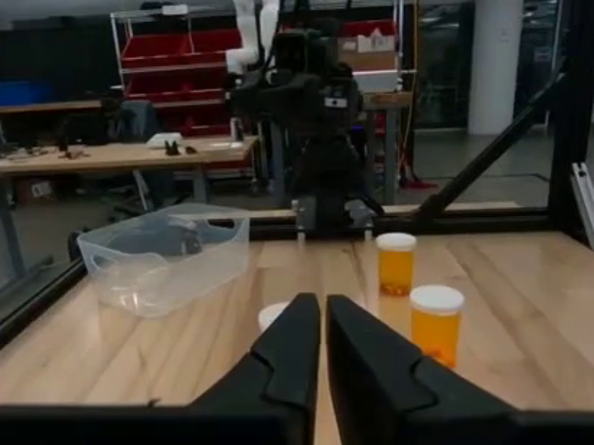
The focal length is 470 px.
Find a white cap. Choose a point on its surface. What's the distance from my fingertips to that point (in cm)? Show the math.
Where the fingertips would meet: pixel (329, 320), depth ≈ 11.0 cm
White cap: pixel (434, 298), depth ≈ 40.5 cm
Ahead = object depth − fingertip depth = 40.5 − 11.0 = 29.5 cm
Right of the fingertips ≈ 11.9 cm
Down from the fingertips ≈ 3.3 cm
Straight-line distance = √(ahead² + right² + down²) = √(29.5² + 11.9² + 3.3²) = 32.0 cm
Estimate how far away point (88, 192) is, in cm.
483.4
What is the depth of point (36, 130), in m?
4.504
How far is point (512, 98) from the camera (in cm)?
505.7
